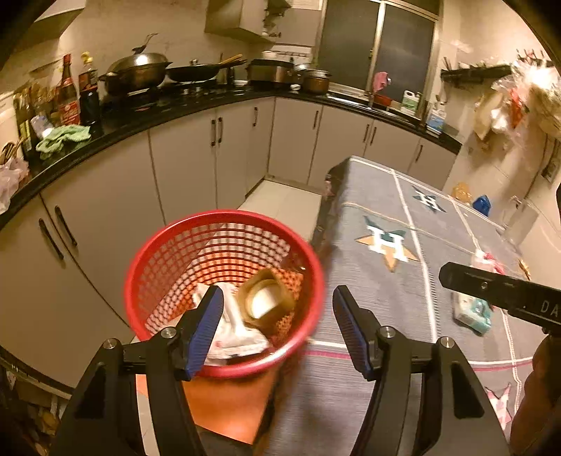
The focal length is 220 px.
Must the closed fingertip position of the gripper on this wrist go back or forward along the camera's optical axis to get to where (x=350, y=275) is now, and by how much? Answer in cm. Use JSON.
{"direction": "forward", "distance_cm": 9.5}

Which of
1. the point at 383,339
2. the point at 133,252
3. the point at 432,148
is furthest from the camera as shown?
the point at 432,148

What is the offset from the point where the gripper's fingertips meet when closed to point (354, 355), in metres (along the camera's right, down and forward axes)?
(0.032, 0.017, -0.055)

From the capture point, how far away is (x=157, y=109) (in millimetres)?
551

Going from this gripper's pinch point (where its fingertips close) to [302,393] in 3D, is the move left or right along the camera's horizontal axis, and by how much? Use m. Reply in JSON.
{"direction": "right", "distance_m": 0.019}

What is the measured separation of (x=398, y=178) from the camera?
48.2 centimetres

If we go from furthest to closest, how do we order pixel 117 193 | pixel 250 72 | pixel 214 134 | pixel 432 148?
pixel 250 72
pixel 432 148
pixel 214 134
pixel 117 193

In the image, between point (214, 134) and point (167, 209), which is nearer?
point (167, 209)

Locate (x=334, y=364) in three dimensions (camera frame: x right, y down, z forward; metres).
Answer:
(0.046, 0.109, 0.149)

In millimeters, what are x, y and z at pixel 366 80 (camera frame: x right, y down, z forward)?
(801, -1395, 1480)

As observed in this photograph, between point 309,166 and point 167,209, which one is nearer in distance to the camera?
point 167,209

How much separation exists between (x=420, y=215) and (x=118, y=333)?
3.372 feet

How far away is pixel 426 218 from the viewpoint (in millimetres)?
360

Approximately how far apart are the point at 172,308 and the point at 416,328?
30.0 centimetres

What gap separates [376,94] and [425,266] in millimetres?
1857

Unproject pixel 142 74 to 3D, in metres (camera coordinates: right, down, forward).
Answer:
(-0.524, -0.611, 0.535)

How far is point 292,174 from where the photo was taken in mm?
1709

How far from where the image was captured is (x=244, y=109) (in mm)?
1036

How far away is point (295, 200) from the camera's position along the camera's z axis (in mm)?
1647

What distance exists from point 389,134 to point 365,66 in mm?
848

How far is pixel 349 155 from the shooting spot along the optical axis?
1.445 metres

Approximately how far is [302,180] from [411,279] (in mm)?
1558

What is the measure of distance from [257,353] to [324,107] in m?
1.512

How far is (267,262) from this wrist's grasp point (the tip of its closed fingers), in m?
0.162

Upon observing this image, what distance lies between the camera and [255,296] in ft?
0.892

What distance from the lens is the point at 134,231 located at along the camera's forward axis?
614 mm
